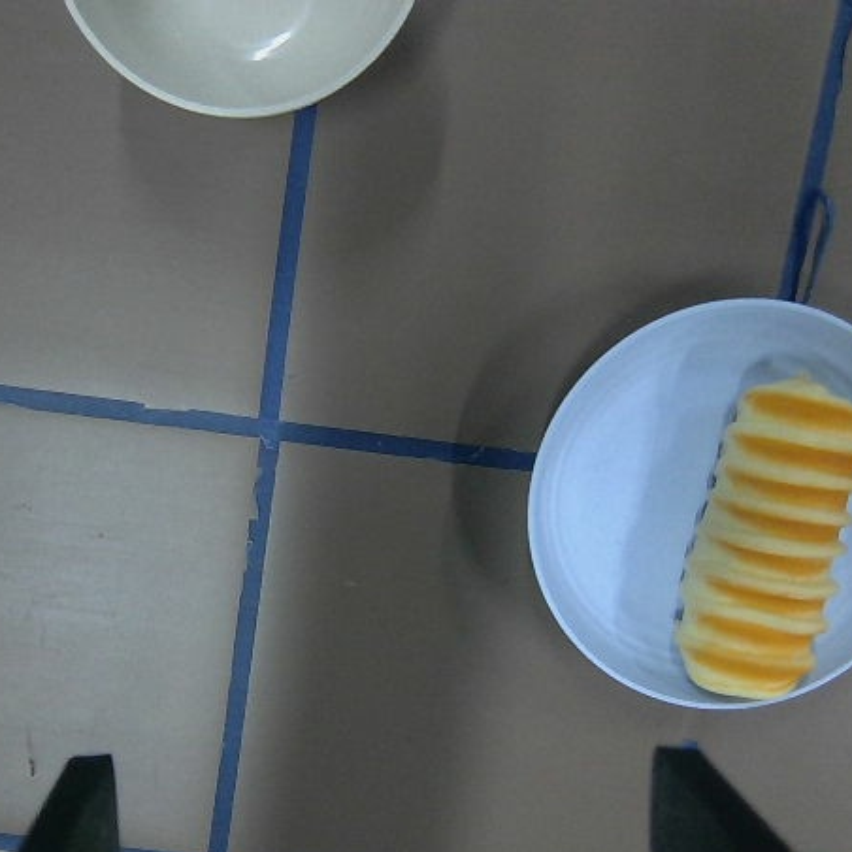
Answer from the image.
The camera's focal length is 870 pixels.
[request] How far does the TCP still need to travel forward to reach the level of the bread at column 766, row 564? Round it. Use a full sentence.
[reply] The forward offset of the bread at column 766, row 564 from the gripper's fingertips along the gripper's pointing direction is 24cm.
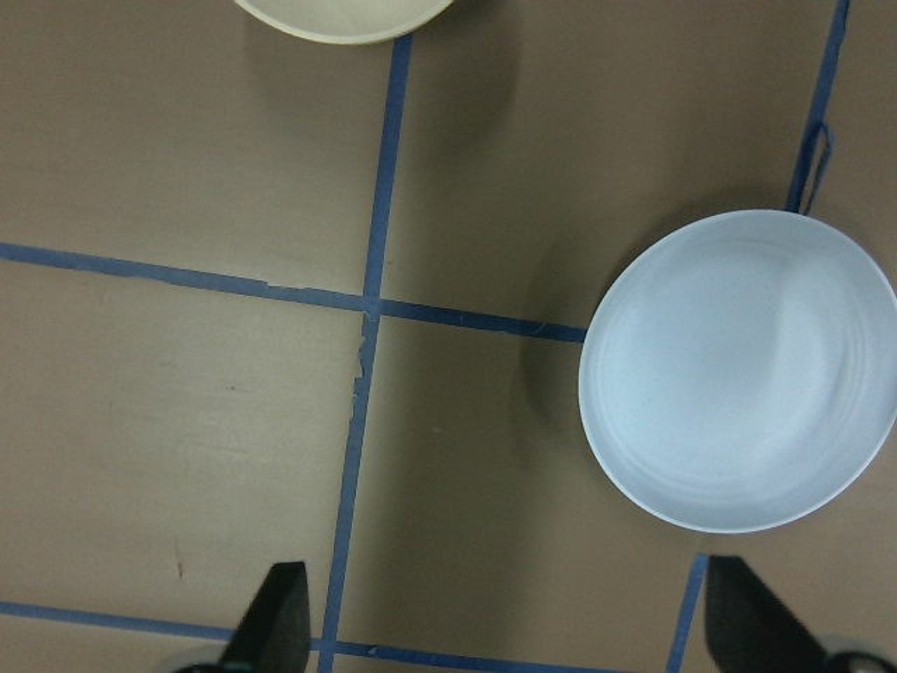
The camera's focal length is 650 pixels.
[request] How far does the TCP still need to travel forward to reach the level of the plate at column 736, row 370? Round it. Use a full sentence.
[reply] The forward offset of the plate at column 736, row 370 from the gripper's fingertips along the gripper's pointing direction is 26cm.
